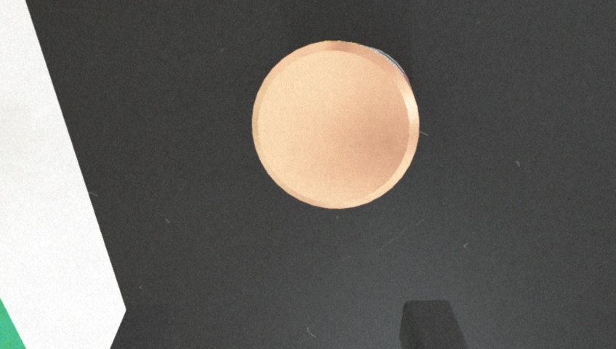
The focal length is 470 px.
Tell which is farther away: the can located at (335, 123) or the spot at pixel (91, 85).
spot at pixel (91, 85)
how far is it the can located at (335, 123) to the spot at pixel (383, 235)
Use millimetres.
145
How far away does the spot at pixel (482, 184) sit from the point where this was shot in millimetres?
306
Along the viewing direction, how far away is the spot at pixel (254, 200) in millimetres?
339
